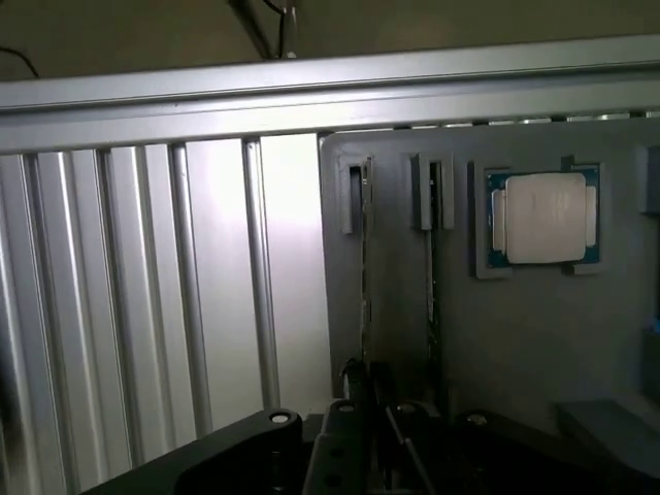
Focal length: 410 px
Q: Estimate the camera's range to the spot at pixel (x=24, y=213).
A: Approx. 21.7 cm
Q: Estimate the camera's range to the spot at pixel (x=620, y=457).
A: Approx. 16.3 cm
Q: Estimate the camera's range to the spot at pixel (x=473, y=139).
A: Approx. 19.7 cm
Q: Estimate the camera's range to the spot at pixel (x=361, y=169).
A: Approx. 18.1 cm
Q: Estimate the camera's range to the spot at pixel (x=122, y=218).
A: Approx. 21.6 cm
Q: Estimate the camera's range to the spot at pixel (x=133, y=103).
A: Approx. 21.1 cm
